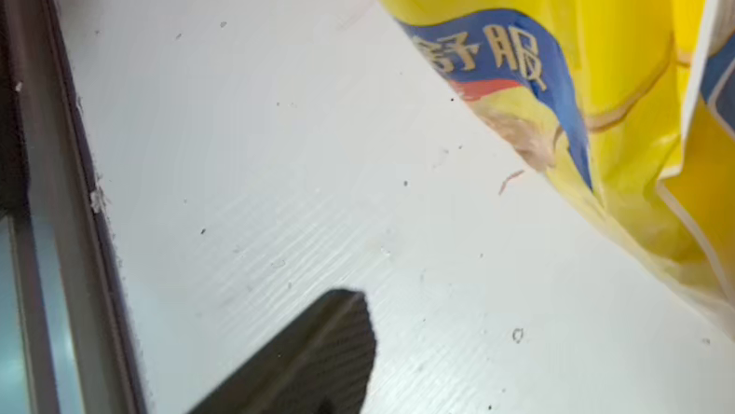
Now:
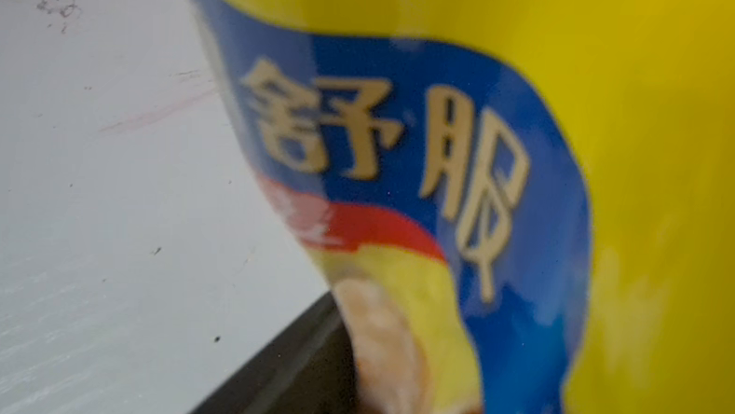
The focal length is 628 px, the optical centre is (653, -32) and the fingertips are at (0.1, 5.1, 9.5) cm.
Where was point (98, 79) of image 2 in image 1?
[315, 8]
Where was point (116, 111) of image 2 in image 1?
[336, 21]
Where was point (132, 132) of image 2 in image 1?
[352, 28]
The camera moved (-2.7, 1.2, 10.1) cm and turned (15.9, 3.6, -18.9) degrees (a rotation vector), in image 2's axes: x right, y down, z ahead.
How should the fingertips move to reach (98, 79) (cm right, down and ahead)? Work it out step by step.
Same point in image 1: (315, 8)
Lens distortion: small
Corrected for the turn = (315, 8) rotated by (-15.9, -3.6, 18.9) degrees = (227, 62)
Parallax in x = 227 - 98 = 129 px
Pixels from centre = 227 - 653 = -426 px
Depth = (focal length * move right - pixels from centre * move ahead) / parallax = (628 * (-2.7) - (-426) * 10.1) / 129 = (-1695.6 - (-4302.6)) / 129 = 2607 / 129 = 20.2 cm
Right of the camera: about -17.9 cm
Down from the camera: about 3.4 cm
From the fingertips = (right, down, depth) - fingertips = (-17.9, 3.4, 20.2) - (0.1, 5.1, 9.5) = (-18.0, -1.7, 10.7) cm
Would the fingertips close on that exact spot? no
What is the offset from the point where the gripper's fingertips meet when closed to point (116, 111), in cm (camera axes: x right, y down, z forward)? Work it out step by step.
Same point in image 1: (336, 21)
Lens distortion: small
Corrected for the turn = (336, 21) rotated by (-15.9, -3.6, 18.9) degrees = (241, 83)
Parallax in x = 241 - 116 = 125 px
Pixels from centre = 241 - 653 = -412 px
Depth = (focal length * move right - pixels from centre * move ahead) / parallax = (628 * (-2.7) - (-412) * 10.1) / 125 = (-1695.6 - (-4161.2)) / 125 = 2465.6 / 125 = 19.7 cm
Right of the camera: about -16.9 cm
Down from the camera: about 4.2 cm
From the fingertips = (right, down, depth) - fingertips = (-16.9, 4.2, 19.7) - (0.1, 5.1, 9.5) = (-17.0, -0.9, 10.2) cm
Would the fingertips close on that exact spot? no
